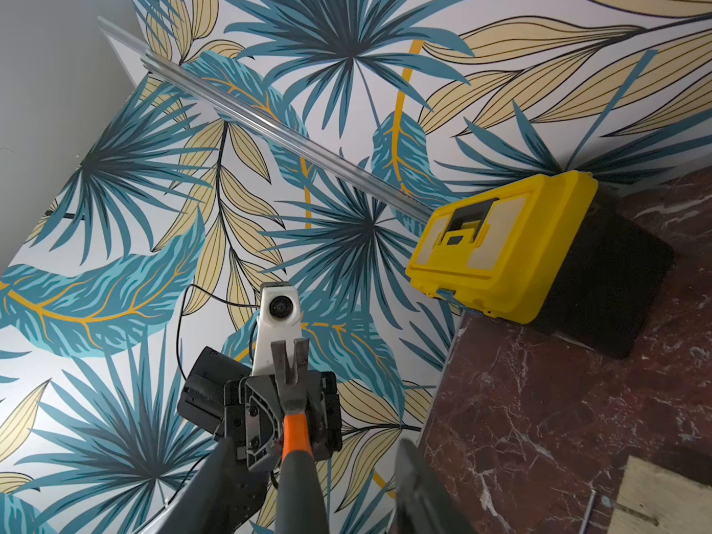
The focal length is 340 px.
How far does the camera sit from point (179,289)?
about 28.7 inches
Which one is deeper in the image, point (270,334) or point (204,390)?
point (204,390)
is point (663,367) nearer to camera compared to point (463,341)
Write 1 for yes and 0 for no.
1
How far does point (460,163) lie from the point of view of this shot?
about 27.8 inches
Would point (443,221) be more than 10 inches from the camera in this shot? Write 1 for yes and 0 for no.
1
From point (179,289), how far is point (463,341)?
about 24.7 inches
